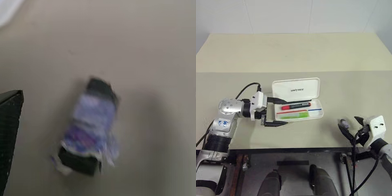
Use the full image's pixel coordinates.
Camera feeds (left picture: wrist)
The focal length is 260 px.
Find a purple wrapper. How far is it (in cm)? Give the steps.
Pixel: (88, 135)
Endpoints: (78, 172), (113, 90)
Size in pixels = √((113 − 78)² + (172 − 90)²) = 89 px
Actual size ≈ 4.1 cm
Depth = focal length × actual size ÷ size in pixels = 260 × 4.1 ÷ 89 = 12.0 cm
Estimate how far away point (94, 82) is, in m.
0.13
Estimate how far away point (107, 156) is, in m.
0.12
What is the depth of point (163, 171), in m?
0.11
